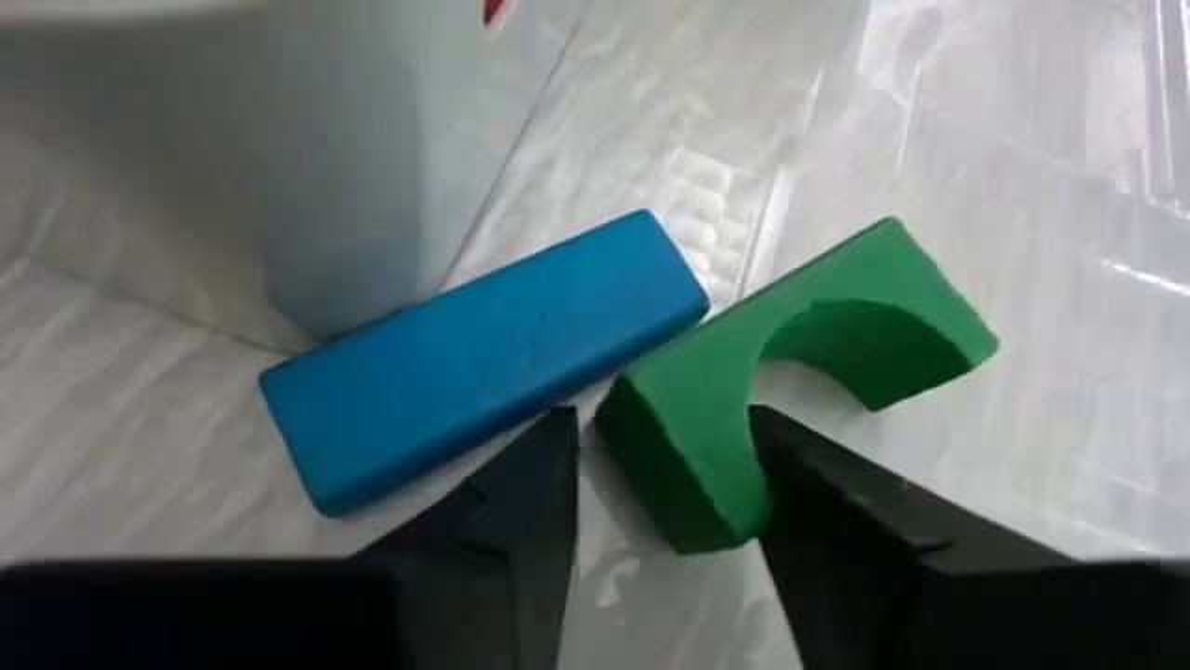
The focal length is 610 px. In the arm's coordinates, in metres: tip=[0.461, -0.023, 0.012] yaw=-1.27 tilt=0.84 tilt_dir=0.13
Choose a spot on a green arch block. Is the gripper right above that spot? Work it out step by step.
Green arch block: pixel (865, 315)
Going straight down, the gripper lands at: (653, 441)
Offset right in the image ≈ 0.034 m
Offset up in the image ≈ 0.020 m
Image right, in the arm's axes = (cos(yaw), sin(yaw)) = (cos(-1.27), sin(-1.27)) = (0.296, -0.955)
Image up, in the arm's axes = (-sin(yaw), cos(yaw)) = (0.955, 0.296)
Move = offset right × image right + offset up × image up = 0.034 × (0.296, -0.955) + 0.020 × (0.955, 0.296) = (0.029, -0.027) m
Goal = tip + move = (0.461, -0.023) + (0.029, -0.027) = (0.490, -0.050) m
Distance to move = √(0.029² + (-0.027)²) = 0.040 m
Lined up (within 0.02 m)? 0.040 ≥ 0.02, so no
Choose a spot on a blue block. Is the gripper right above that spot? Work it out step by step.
Blue block: pixel (385, 401)
Going straight down, the gripper lands at: (653, 441)
Offset right in the image ≈ -0.046 m
Offset up in the image ≈ 0.003 m
Image right, in the arm's axes = (cos(yaw), sin(yaw)) = (cos(-1.27), sin(-1.27)) = (0.296, -0.955)
Image up, in the arm's axes = (-sin(yaw), cos(yaw)) = (0.955, 0.296)
Move = offset right × image right + offset up × image up = -0.046 × (0.296, -0.955) + 0.003 × (0.955, 0.296) = (-0.011, 0.045) m
Goal = tip + move = (0.461, -0.023) + (-0.011, 0.045) = (0.450, 0.022) m
Distance to move = √((-0.011)² + 0.045²) = 0.046 m
Lined up (within 0.02 m)? 0.046 ≥ 0.02, so no
